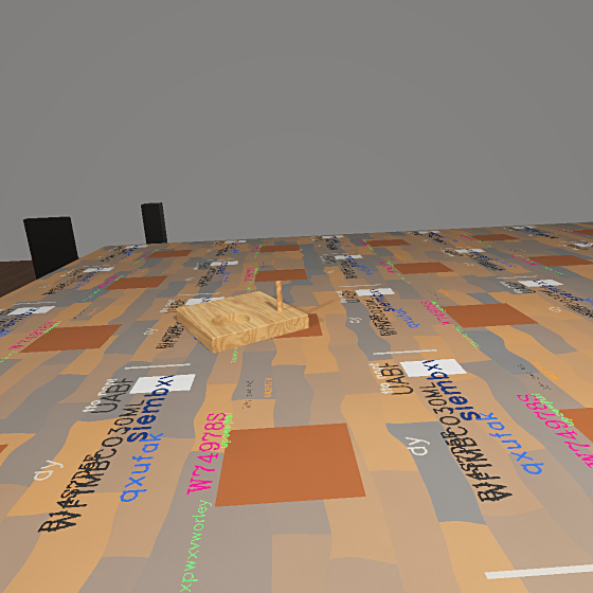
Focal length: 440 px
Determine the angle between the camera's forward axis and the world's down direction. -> Approx. 73 degrees.
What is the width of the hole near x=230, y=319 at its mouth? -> Approx. 3 cm.
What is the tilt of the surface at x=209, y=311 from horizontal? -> Approx. 0 degrees.
